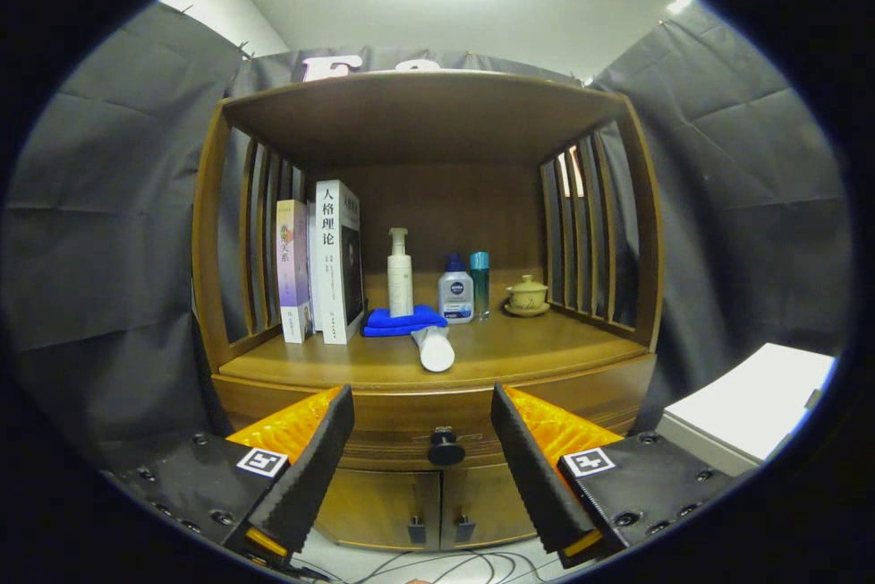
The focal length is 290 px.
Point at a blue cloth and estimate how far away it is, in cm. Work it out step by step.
Pixel: (384, 325)
Edges: (366, 324), (441, 316)
Span in pixels = √((441 − 366)² + (324 − 316)²) = 75 px
Real span ≈ 11.9 cm
Distance = focal length × real span / span in pixels = 290 × 11.9 / 75 = 46.0 cm
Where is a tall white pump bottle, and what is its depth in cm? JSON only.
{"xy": [400, 278], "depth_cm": 50.3}
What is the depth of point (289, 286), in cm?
39.0
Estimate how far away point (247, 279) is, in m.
0.360
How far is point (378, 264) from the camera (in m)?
0.600
